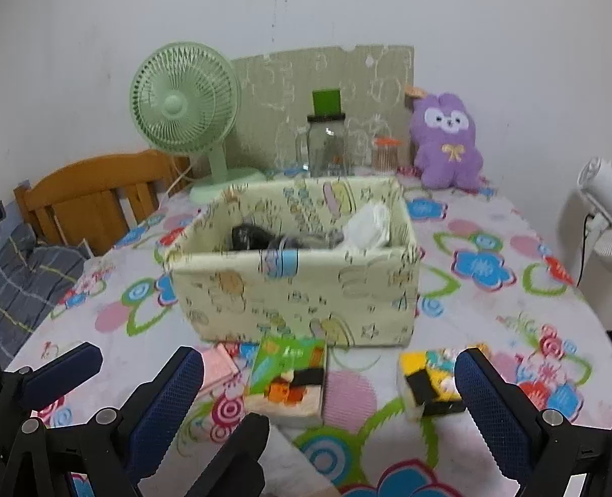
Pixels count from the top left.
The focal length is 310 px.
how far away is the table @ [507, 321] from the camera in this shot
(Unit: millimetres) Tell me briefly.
The table @ [507, 321] sits 246 millimetres from the camera.
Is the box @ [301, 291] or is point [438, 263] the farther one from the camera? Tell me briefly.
For the box @ [301, 291] versus point [438, 263], the deeper object is point [438, 263].
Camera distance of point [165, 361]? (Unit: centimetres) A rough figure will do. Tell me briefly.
In camera coordinates, point [165, 361] has a depth of 26 centimetres.
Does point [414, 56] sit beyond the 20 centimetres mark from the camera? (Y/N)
Y
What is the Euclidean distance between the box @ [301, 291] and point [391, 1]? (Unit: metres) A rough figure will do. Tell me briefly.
From the box @ [301, 291] to point [391, 1] it is 0.64 metres.
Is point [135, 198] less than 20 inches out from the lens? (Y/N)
N
